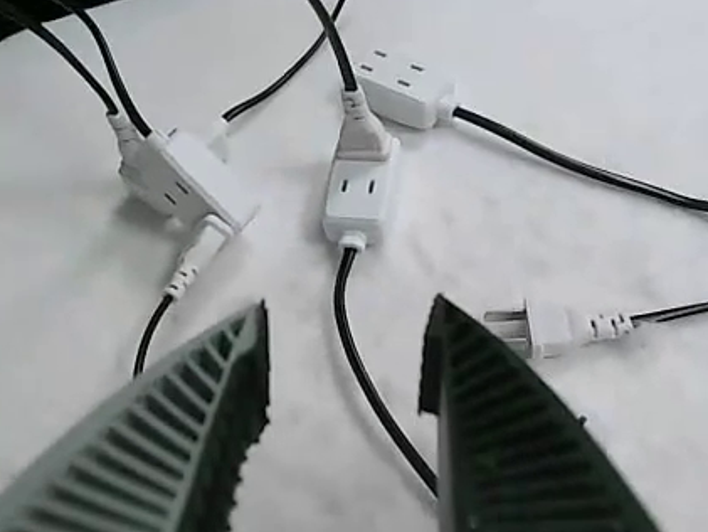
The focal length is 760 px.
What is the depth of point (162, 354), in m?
0.32
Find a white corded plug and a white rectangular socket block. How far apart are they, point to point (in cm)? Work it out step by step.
White corded plug: pixel (540, 330), depth ~ 28.4 cm
White rectangular socket block: pixel (409, 95), depth ~ 36.2 cm
Difference in the image plane ~ 10.5 cm
Depth difference = 36.2 - 28.4 = 7.8 cm
Total distance = sqrt(difference in the image plane**2 + depth difference**2) = sqrt(10.5**2 + 7.8**2) = 13.1 cm
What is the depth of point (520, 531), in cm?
8.3
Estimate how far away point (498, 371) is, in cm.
11.2
